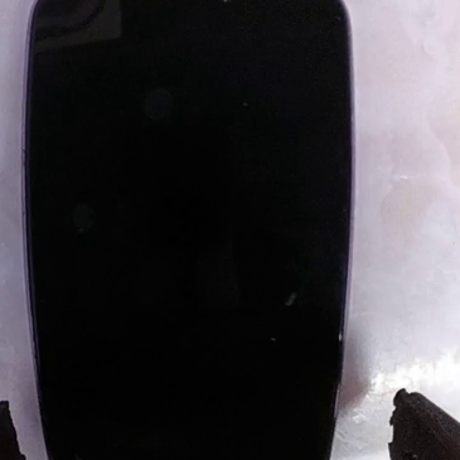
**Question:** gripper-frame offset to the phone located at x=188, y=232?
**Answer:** left by 0.3 centimetres, up by 4.0 centimetres, forward by 2.2 centimetres

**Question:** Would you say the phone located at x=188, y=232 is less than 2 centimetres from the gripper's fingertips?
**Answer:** no

